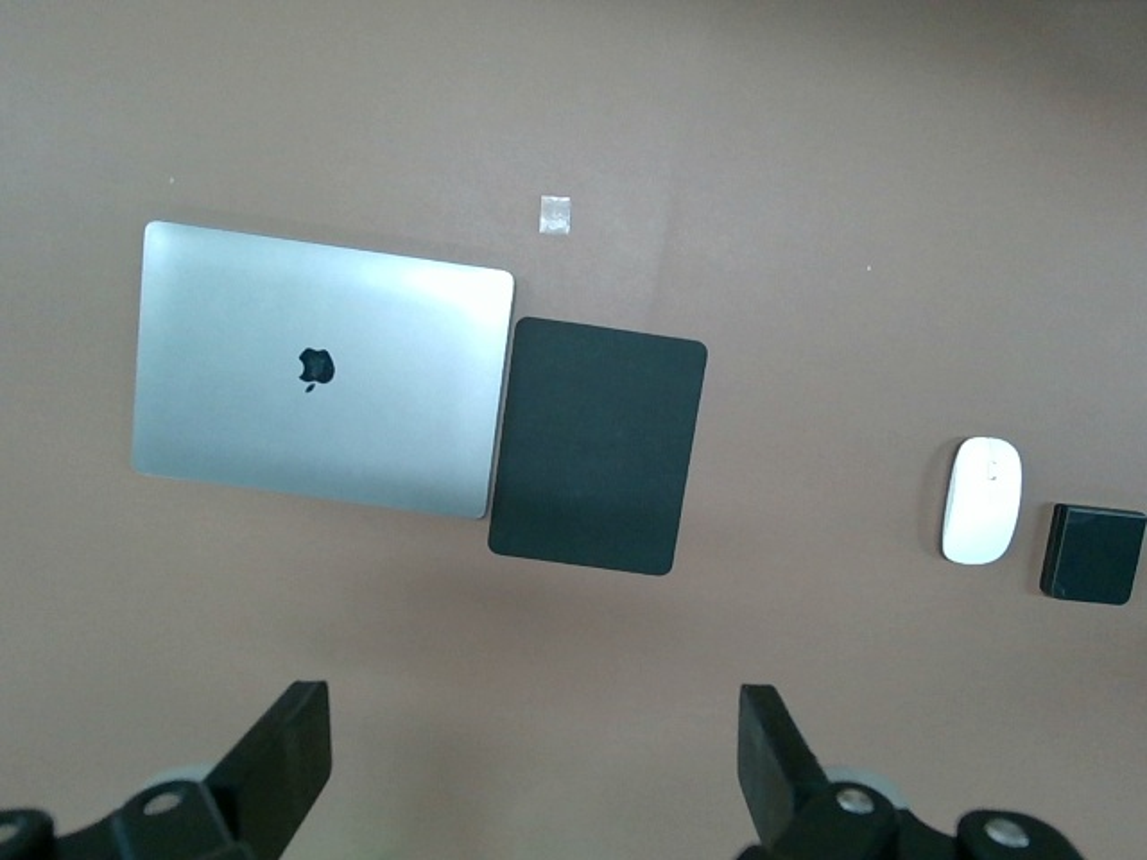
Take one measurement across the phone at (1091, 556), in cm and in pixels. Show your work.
Physical size ≈ 8.7 cm
Endpoints: (1086, 603), (1098, 507)
Size in pixels = √((1098 - 1086)² + (603 - 507)²) = 97 px
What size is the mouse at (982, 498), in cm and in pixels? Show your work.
Physical size ≈ 11.2 cm
Endpoints: (972, 564), (993, 437)
Size in pixels = √((993 - 972)² + (564 - 437)²) = 129 px
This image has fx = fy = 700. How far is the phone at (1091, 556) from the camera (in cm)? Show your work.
Distance from the camera = focal length × physical size / size in pixels = 700 × 8.7 / 97 = 62.8 cm
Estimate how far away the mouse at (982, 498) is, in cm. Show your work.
Distance from the camera = focal length × physical size / size in pixels = 700 × 11.2 / 129 = 60.8 cm
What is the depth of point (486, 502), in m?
0.60
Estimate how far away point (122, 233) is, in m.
0.57
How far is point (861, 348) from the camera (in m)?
0.58
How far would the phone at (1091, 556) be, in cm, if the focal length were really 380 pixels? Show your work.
Distance from the camera = focal length × physical size / size in pixels = 380 × 8.7 / 97 = 34.1 cm
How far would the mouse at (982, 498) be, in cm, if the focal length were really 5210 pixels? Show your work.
Distance from the camera = focal length × physical size / size in pixels = 5210 × 11.2 / 129 = 452.3 cm
